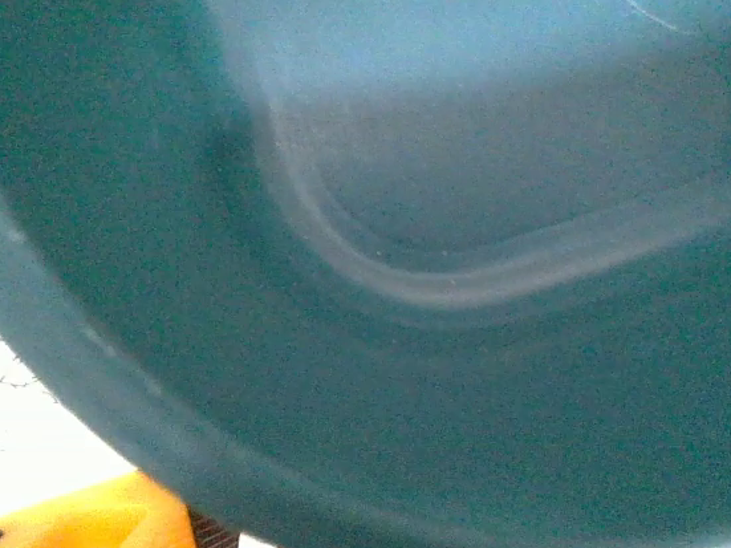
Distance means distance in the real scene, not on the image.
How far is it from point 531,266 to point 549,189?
1.6 cm

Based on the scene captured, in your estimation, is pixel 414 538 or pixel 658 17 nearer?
pixel 414 538

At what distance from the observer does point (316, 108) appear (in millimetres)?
93

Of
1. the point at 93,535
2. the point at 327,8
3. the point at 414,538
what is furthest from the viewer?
the point at 327,8

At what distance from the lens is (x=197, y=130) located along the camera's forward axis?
0.074 metres

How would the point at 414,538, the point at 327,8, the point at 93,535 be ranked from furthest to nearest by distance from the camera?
the point at 327,8 → the point at 93,535 → the point at 414,538

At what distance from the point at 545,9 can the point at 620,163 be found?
31 mm

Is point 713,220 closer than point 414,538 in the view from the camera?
No

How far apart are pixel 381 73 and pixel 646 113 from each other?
0.050 m

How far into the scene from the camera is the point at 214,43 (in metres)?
0.086

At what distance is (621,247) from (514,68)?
38 millimetres

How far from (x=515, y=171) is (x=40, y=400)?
0.330ft

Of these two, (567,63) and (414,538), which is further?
(567,63)

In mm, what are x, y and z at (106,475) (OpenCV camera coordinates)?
(-51, 40, 100)

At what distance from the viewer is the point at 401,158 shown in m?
0.095

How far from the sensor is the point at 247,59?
0.092 meters

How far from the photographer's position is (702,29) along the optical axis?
0.311ft

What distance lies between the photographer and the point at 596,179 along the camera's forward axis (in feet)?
0.315

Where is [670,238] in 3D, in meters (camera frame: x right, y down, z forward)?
(0.052, -0.006, 0.088)

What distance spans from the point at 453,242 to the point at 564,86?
35 millimetres

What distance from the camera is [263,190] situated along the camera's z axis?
0.087 m

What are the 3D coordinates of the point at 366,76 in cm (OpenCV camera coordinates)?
(0.0, -3.6, 9.4)

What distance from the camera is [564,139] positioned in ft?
0.313
